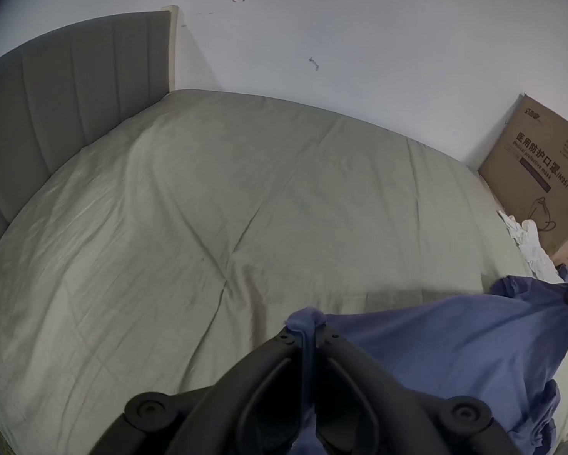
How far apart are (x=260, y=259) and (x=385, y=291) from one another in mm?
178

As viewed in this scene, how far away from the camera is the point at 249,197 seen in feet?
1.180

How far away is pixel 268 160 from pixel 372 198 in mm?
228

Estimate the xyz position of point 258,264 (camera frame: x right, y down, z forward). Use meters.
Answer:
(-0.033, 0.047, 0.279)

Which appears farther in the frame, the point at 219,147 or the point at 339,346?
the point at 219,147

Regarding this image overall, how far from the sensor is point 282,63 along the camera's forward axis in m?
0.691

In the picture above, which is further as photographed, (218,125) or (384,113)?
(384,113)

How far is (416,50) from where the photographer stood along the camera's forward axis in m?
0.530

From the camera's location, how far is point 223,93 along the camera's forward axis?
75.3 cm

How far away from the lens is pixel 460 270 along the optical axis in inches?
12.56

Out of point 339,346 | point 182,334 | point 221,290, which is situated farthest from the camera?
point 221,290

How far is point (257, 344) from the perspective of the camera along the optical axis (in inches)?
8.32

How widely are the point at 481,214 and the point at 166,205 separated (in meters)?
0.805

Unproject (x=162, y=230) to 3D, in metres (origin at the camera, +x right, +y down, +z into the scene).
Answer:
(-0.177, 0.003, 0.289)

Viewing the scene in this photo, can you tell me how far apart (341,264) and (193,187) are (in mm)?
272

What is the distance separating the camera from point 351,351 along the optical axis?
2.86 inches

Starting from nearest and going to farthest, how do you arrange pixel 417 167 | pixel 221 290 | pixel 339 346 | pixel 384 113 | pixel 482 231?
pixel 339 346, pixel 221 290, pixel 482 231, pixel 417 167, pixel 384 113

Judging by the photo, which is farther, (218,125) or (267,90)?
(267,90)

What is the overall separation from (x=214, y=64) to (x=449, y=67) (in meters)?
0.944

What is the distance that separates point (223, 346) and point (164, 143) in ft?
1.484

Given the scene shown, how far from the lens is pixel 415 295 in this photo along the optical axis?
0.275 m

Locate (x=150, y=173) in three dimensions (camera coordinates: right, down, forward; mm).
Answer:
(-257, -101, 365)

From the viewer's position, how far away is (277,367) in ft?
0.230
